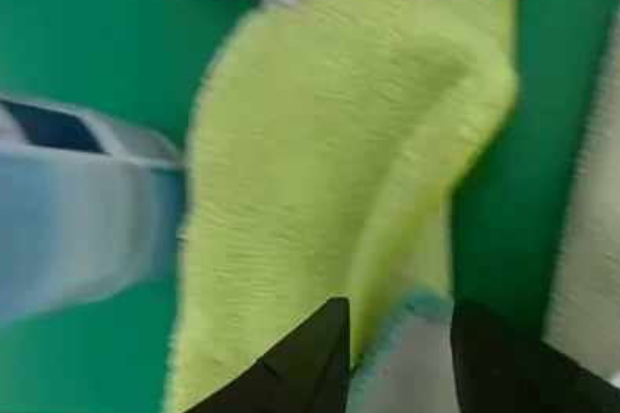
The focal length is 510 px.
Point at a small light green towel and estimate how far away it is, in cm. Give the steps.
Pixel: (306, 156)
Opposite edges: (189, 178), (450, 202)
Size in the image = √((450 - 189)² + (202 - 178)²) = 262 px
Physical size ≈ 7.5 cm
Distance from the camera = focal length × physical size / size in the image = 510 × 7.5 / 262 = 14.6 cm
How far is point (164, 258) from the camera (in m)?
0.16
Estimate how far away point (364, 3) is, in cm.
13.7
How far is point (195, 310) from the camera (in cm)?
15.3
